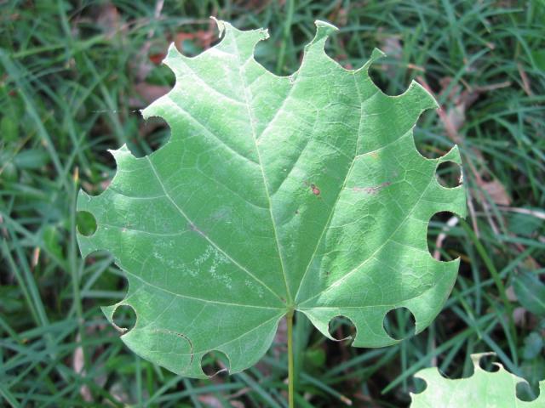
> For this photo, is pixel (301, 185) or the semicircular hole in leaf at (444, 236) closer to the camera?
pixel (301, 185)
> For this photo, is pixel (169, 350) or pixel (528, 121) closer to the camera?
pixel (169, 350)
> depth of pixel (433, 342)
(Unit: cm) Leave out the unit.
21.8
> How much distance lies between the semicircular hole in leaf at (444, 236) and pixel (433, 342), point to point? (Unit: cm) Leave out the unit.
2.9
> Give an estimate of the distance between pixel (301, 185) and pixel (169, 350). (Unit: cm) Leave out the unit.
4.0
